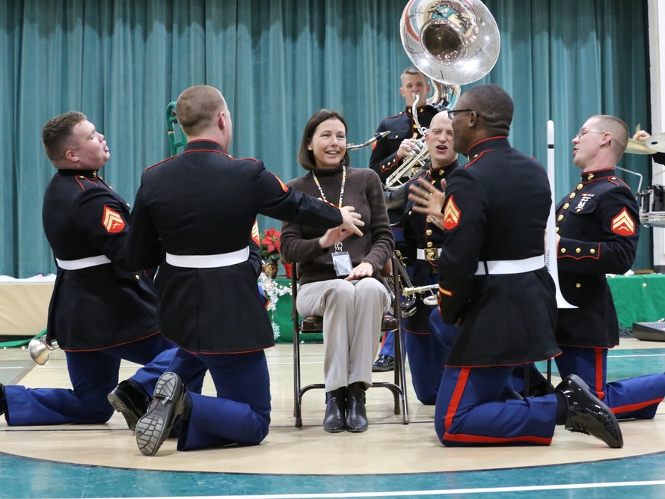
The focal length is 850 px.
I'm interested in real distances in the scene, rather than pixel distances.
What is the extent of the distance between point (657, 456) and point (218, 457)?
5.26 feet

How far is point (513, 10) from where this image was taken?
30.7 feet

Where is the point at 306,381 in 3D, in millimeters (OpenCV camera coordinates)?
(-161, 811, 5219)

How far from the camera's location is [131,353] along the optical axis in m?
3.78

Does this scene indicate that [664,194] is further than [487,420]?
Yes

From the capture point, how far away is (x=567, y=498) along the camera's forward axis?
2503 mm

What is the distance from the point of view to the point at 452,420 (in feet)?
10.5

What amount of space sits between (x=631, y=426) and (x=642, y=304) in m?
4.47

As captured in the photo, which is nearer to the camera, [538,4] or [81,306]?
[81,306]

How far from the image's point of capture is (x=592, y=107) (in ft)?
31.0

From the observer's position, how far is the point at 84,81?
348 inches

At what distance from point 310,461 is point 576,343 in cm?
129

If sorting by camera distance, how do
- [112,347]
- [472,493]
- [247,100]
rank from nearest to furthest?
[472,493] → [112,347] → [247,100]

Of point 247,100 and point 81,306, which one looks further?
point 247,100

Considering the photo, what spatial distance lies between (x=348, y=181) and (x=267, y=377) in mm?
1170

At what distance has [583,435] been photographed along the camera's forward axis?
11.3 feet

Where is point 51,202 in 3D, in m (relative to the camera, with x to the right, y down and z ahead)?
(-1.25, -0.21, 3.79)

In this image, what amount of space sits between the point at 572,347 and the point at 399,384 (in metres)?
0.93

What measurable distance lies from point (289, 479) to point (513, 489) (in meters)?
0.73

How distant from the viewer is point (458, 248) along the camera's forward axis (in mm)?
3113

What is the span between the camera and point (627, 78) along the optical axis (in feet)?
31.4

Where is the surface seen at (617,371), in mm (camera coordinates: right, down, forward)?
(1830, 783, 5401)

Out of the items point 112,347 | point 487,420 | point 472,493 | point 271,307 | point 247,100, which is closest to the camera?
point 472,493
